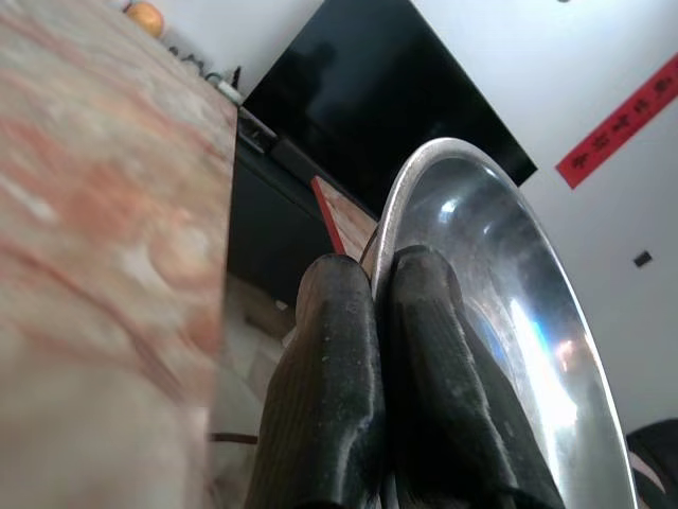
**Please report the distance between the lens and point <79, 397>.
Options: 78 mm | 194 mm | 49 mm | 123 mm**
194 mm

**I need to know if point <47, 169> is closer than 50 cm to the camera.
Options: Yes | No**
Yes

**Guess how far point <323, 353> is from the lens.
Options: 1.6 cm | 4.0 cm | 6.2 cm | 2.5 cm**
6.2 cm

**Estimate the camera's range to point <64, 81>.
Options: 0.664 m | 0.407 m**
0.407 m

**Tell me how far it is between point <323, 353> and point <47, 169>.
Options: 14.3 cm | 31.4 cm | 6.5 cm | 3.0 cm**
31.4 cm

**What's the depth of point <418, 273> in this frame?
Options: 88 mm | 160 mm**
88 mm

